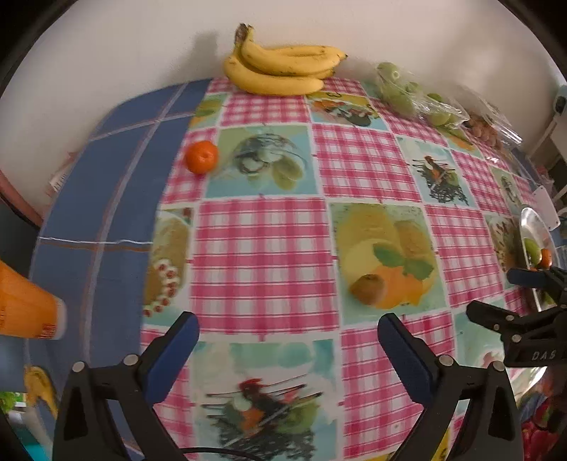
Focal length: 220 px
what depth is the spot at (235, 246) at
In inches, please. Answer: 7.3 inches
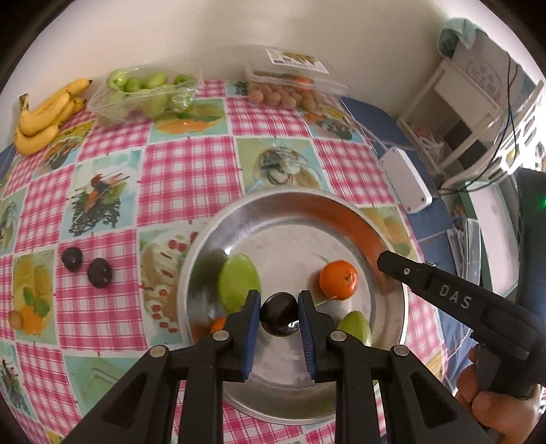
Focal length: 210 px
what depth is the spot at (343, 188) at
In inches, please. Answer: 10.9 inches
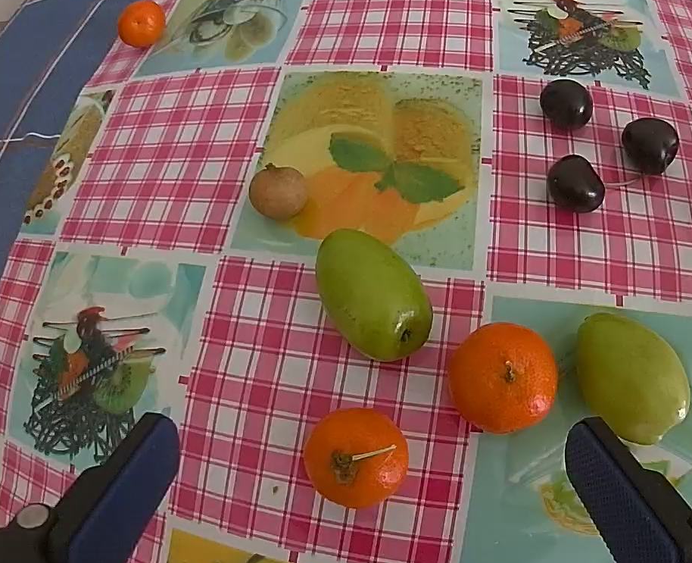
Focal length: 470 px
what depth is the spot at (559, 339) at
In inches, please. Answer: 6.9 inches
